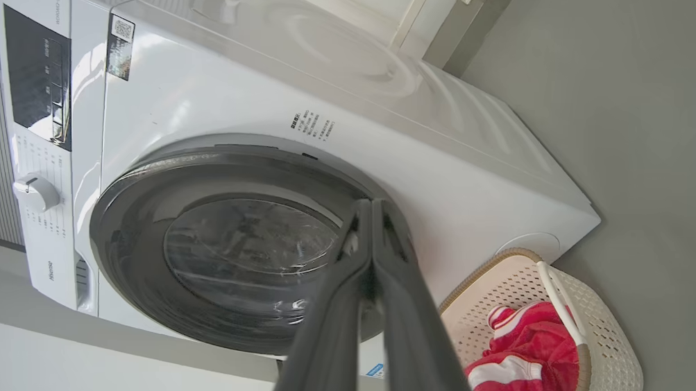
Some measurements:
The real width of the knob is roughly five centimetres.
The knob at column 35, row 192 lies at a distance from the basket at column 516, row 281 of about seventy-three centimetres.
